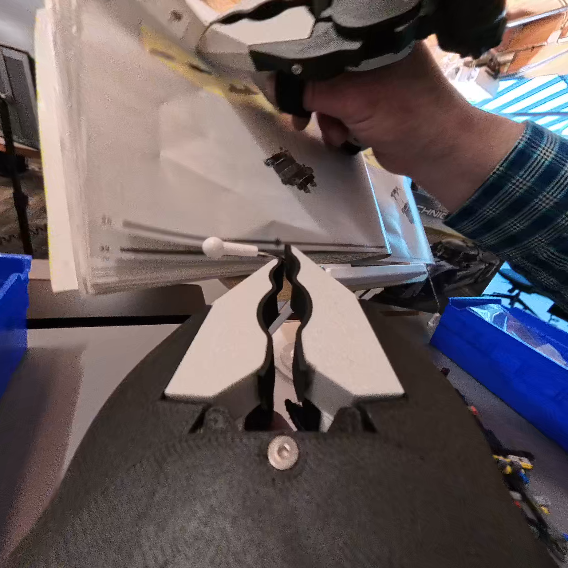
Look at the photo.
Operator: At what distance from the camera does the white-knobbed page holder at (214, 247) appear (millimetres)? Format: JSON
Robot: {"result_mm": 138}
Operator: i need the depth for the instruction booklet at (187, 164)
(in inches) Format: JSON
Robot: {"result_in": 6.0}
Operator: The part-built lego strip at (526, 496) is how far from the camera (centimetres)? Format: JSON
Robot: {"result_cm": 25.4}
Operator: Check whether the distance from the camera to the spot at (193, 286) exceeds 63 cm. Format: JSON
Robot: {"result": false}
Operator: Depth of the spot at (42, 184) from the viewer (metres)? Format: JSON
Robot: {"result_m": 2.918}
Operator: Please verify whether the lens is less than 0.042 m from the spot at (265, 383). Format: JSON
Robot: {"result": false}
